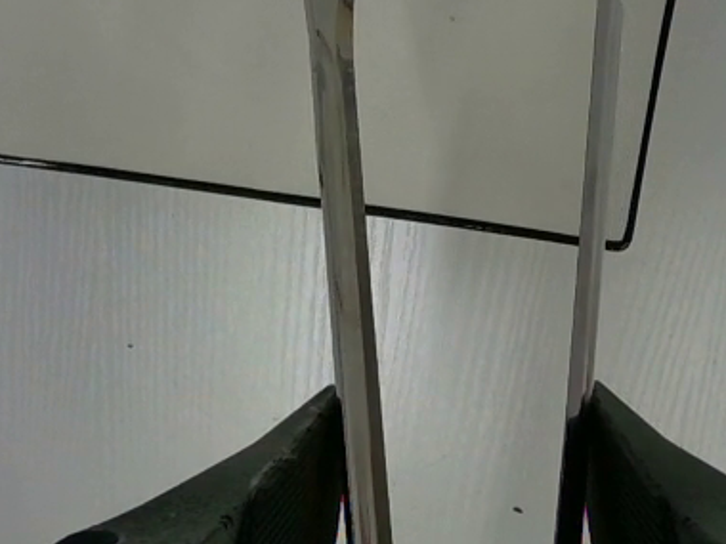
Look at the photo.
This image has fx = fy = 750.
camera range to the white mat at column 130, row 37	26.0 cm
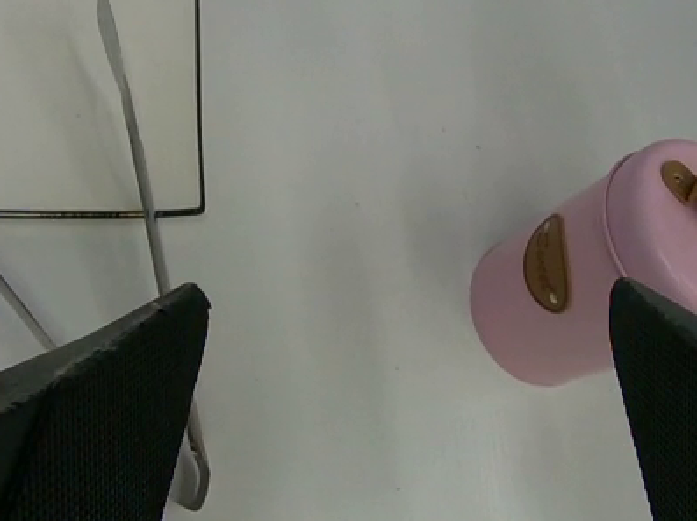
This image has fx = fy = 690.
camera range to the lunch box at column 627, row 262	32.7 cm
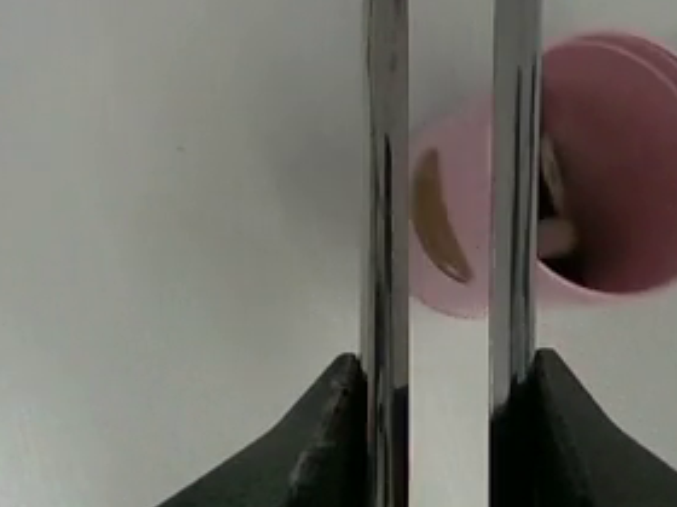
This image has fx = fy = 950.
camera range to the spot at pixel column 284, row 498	9.0 cm
